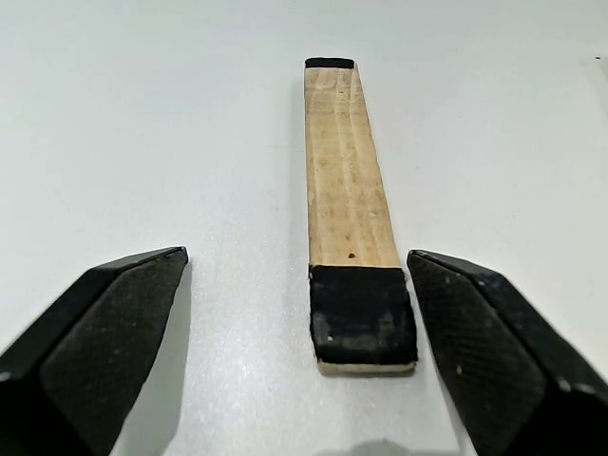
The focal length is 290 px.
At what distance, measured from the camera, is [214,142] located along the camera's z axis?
0.13 meters

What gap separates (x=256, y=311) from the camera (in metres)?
0.09

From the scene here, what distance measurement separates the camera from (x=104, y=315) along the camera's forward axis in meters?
0.06

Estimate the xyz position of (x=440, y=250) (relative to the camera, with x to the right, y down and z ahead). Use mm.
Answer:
(49, 2, 105)

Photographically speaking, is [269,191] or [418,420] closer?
[418,420]

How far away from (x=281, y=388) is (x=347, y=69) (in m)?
0.14

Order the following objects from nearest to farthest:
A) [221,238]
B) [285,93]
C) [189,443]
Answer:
1. [189,443]
2. [221,238]
3. [285,93]

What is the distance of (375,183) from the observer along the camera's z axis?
10.6 centimetres

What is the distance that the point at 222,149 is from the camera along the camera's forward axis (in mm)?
131

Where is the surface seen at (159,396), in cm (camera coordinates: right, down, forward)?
(-4.1, 4.4, 8.2)

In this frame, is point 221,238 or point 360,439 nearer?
point 360,439

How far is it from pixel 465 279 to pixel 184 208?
0.330 feet

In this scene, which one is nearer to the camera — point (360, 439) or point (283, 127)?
point (360, 439)

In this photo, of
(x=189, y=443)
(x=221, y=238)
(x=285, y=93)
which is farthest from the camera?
(x=285, y=93)

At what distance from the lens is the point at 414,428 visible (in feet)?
0.25

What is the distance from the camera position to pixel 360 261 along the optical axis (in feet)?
0.29

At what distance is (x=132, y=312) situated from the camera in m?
0.07

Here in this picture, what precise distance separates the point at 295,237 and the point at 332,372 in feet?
0.16

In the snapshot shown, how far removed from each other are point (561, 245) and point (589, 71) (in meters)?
0.14

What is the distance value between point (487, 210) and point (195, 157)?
4.90 inches

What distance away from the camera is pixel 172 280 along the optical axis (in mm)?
91

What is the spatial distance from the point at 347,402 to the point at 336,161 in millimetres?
82

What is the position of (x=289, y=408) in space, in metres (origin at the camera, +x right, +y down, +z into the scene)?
(-0.004, 0.046, 0.080)
